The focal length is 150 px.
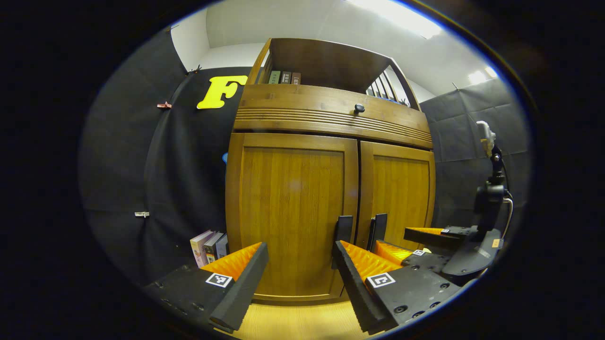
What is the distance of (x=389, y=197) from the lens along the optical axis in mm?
309

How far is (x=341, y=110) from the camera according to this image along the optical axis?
33.1 centimetres

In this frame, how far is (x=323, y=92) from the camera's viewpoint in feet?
1.10

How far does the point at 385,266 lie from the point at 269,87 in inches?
17.19

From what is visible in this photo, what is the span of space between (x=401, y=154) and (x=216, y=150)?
2.606 feet

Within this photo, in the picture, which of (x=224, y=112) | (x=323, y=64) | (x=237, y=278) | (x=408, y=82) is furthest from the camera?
(x=224, y=112)

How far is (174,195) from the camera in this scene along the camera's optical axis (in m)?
0.60

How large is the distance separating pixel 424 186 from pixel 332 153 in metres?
0.29

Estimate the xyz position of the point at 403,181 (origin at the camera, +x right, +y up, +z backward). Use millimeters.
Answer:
(257, -28, -314)

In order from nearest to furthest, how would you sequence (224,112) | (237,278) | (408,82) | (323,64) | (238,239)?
(237,278) → (238,239) → (408,82) → (323,64) → (224,112)

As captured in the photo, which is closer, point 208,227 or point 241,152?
point 241,152

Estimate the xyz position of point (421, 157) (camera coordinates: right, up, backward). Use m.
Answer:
(0.341, 0.045, -0.323)

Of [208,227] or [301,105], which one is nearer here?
[301,105]

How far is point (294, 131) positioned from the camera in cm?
31.5

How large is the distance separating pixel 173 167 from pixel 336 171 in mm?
837

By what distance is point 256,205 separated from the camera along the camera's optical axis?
291 millimetres

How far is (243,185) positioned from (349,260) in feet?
0.83

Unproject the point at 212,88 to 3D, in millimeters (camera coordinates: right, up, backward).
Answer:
(-585, 628, -733)

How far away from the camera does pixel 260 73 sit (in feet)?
1.61

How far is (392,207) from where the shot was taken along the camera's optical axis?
308mm

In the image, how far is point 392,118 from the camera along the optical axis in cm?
34.1

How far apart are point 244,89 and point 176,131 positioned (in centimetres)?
67.7

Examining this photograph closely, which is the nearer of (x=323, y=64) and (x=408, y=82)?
(x=408, y=82)
